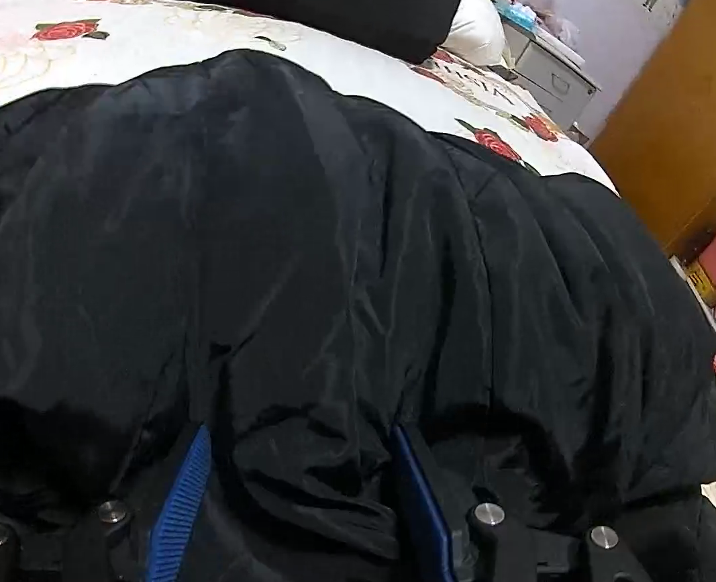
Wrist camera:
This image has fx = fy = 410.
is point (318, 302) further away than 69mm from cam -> yep
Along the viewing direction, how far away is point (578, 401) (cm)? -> approx. 12.9cm
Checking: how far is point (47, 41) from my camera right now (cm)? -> approx. 30.1cm
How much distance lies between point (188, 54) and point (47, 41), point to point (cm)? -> approx. 17.6cm
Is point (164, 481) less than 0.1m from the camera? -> yep
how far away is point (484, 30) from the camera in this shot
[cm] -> approx. 91.9cm
